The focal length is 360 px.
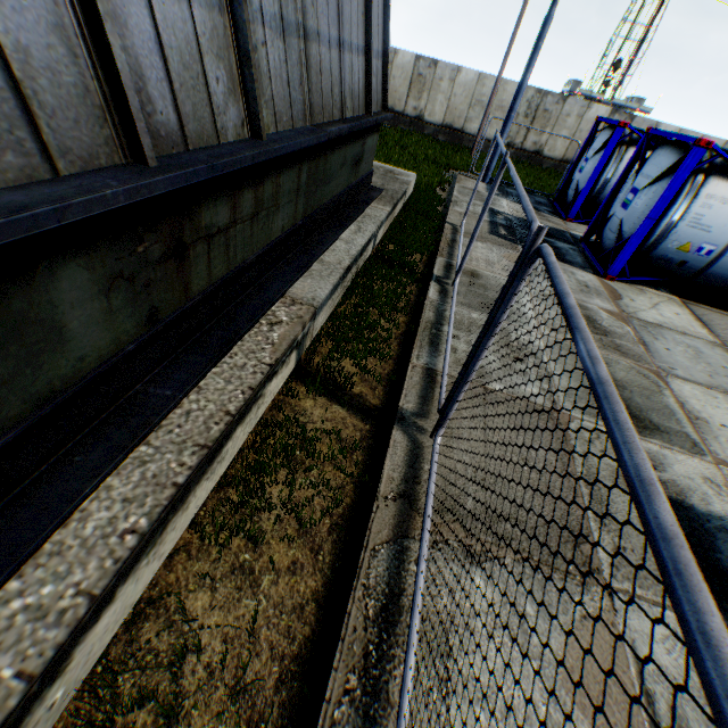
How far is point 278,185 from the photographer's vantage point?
13.4 ft

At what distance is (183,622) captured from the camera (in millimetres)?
2348

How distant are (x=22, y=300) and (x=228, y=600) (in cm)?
218

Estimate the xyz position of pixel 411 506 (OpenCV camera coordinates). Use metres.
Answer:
(0.40, 1.22, 3.12)

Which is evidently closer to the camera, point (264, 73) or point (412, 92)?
point (264, 73)

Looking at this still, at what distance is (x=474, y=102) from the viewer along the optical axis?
68.4ft

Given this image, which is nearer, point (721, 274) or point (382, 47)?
point (382, 47)

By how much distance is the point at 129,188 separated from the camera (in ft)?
6.28

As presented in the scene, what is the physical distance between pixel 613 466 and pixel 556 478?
0.85 m

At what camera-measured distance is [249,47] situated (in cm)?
292

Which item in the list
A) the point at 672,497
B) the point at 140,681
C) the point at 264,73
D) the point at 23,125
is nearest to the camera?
the point at 23,125

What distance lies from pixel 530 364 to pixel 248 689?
4.77 metres

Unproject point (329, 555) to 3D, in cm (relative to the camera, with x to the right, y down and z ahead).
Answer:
(-27, 150, 285)

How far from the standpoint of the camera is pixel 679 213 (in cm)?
780

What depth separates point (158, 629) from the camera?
2.30 meters

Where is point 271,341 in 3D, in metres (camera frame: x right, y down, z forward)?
(-0.92, -0.22, 3.60)

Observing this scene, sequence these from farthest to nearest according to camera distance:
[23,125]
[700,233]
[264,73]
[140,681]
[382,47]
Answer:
[700,233], [382,47], [264,73], [140,681], [23,125]

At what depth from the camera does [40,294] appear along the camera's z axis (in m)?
1.87

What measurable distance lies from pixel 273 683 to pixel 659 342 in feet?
25.9

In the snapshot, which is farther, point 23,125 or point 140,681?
point 140,681

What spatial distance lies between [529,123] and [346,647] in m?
26.0

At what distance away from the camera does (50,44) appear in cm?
169

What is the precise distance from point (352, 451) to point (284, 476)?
71cm
